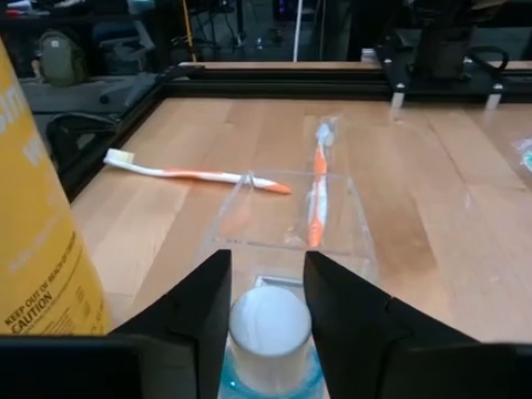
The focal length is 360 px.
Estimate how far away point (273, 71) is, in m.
0.528
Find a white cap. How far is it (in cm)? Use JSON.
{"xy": [269, 316], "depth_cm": 9.9}
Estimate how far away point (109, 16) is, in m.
1.614
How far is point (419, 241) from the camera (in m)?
0.252
